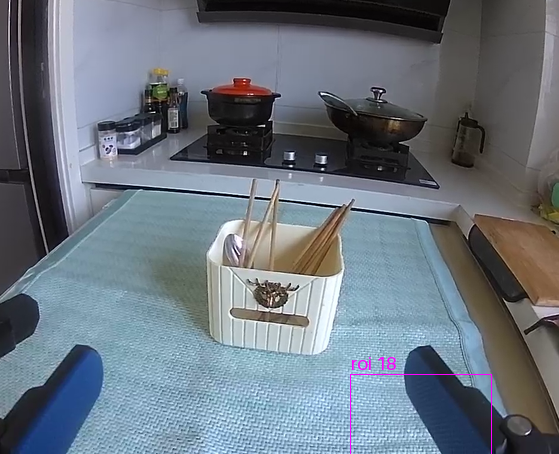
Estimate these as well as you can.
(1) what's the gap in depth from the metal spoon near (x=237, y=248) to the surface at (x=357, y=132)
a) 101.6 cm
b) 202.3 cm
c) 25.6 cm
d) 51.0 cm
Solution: d
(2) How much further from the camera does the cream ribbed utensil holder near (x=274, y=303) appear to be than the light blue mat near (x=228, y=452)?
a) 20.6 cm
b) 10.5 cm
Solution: b
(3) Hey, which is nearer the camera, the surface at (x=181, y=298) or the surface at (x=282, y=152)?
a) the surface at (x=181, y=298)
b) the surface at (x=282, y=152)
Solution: a
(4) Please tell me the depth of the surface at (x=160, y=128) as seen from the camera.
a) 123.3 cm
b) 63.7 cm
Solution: a
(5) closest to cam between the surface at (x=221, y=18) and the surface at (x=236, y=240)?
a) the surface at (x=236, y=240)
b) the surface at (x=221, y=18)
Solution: a
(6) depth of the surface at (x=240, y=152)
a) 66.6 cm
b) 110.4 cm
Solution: b
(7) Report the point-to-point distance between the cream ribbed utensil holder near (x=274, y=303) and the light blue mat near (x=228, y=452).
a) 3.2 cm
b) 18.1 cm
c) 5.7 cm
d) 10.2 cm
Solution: b
